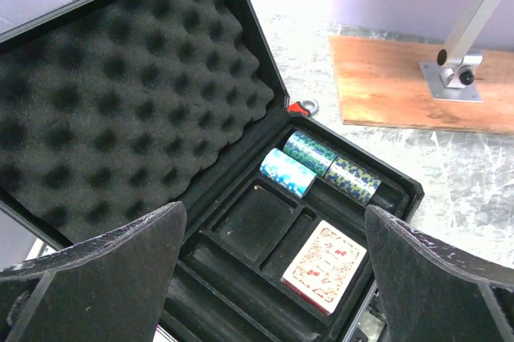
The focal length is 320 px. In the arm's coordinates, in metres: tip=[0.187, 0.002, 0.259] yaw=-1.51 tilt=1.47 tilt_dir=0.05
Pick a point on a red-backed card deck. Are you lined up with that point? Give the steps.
Red-backed card deck: at (318, 273)
Spot straight below the gripper: (251, 305)
Error right in the picture ≈ 0.074 m
Error up in the picture ≈ 0.034 m
Picture right, in the arm's axes = (cos(yaw), sin(yaw)) = (cos(-1.51), sin(-1.51)) = (0.061, -0.998)
Picture up, in the arm's axes = (-sin(yaw), cos(yaw)) = (0.998, 0.061)
Move = error right × picture right + error up × picture up = 0.074 × (0.061, -0.998) + 0.034 × (0.998, 0.061) = (0.038, -0.072) m
New position = tip + move = (0.187, 0.002) + (0.038, -0.072) = (0.225, -0.070) m
Distance to move = √(0.038² + (-0.072)²) = 0.081 m
Lined up (within 0.02 m)? 0.081 ≥ 0.02, so no
